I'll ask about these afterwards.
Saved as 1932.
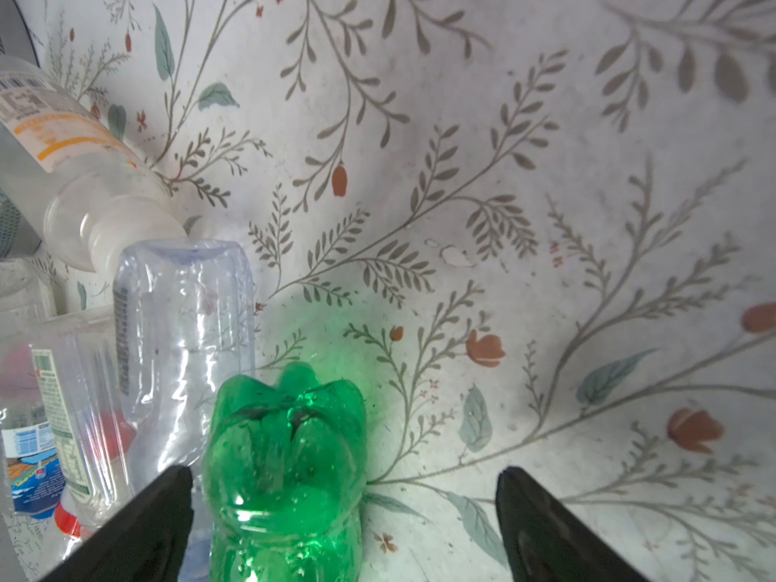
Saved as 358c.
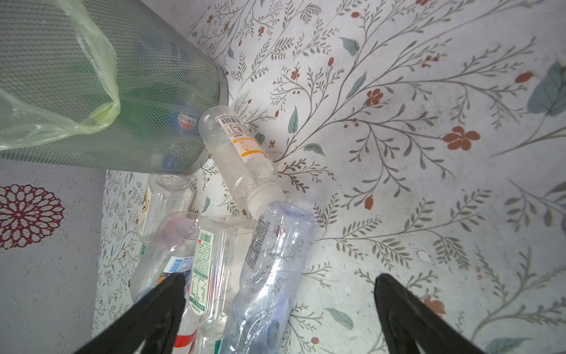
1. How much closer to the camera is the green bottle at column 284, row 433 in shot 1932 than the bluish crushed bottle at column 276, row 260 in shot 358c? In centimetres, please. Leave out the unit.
5.6
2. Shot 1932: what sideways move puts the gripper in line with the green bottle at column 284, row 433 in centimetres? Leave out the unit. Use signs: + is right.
-1.9
